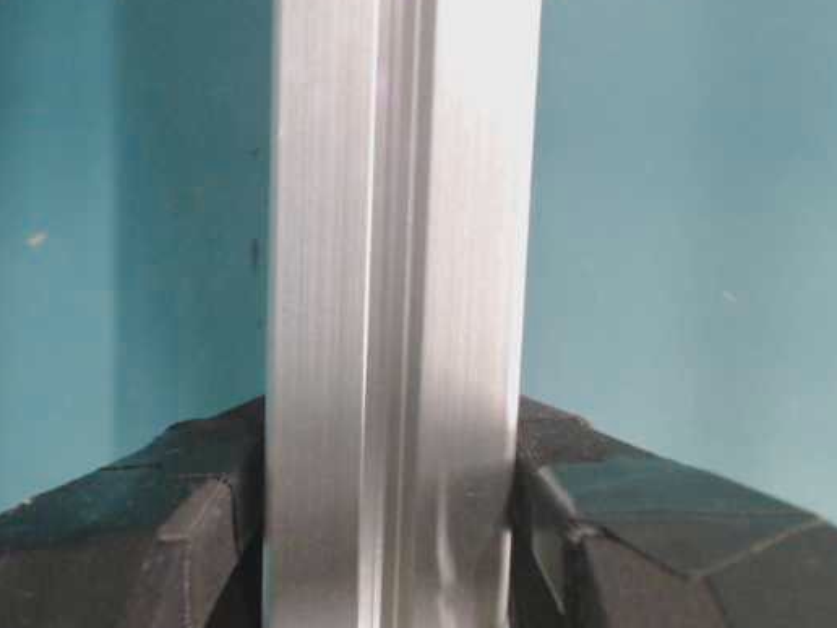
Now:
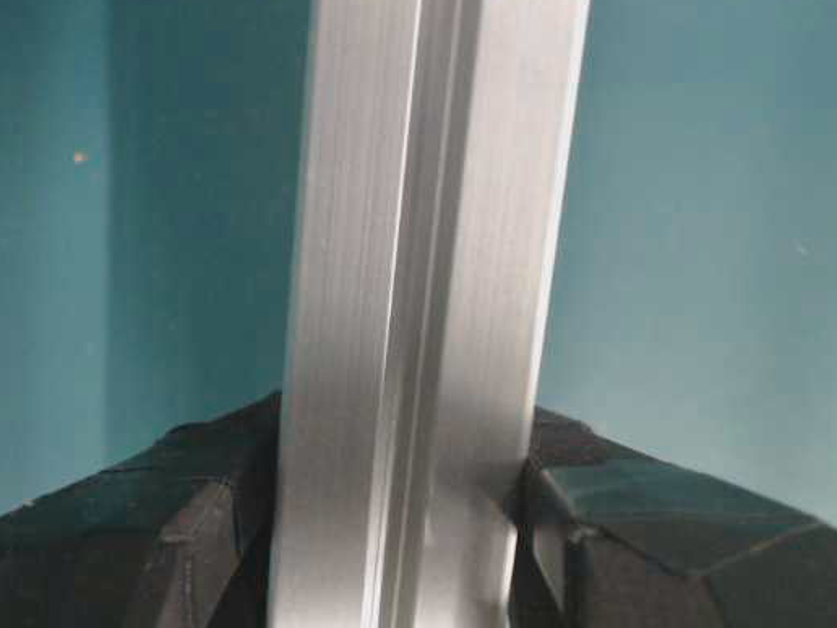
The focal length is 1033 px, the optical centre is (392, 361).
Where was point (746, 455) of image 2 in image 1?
[681, 434]
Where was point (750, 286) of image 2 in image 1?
[670, 270]
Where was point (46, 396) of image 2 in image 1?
[6, 411]
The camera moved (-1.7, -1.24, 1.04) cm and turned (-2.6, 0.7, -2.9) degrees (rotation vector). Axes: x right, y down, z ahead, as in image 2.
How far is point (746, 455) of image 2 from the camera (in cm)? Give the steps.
Same point in image 1: (681, 434)
Lens distortion: small
Without the rotation = (681, 434) rotated by (2.6, -0.7, 2.9) degrees = (664, 401)
Disparity in x = 664 - 746 = -82 px
Pixels from centre = 664 - 392 = 272 px
Depth = (focal length * move right - pixels from centre * move ahead) / disparity = (1033 * (-1.7) - 272 * 1.04) / (-82) = (-1756.1 - 282.88) / (-82) = -2038.98 / (-82) = 24.9 cm
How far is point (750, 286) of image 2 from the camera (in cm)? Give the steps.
Same point in image 1: (670, 270)
Lens distortion: small
Without the rotation = (670, 270) rotated by (2.6, -0.7, 2.9) degrees = (663, 237)
Disparity in x = 663 - 750 = -87 px
Pixels from centre = 663 - 392 = 271 px
Depth = (focal length * move right - pixels from centre * move ahead) / disparity = (1033 * (-1.7) - 271 * 1.04) / (-87) = (-1756.1 - 281.84) / (-87) = -2037.94 / (-87) = 23.4 cm
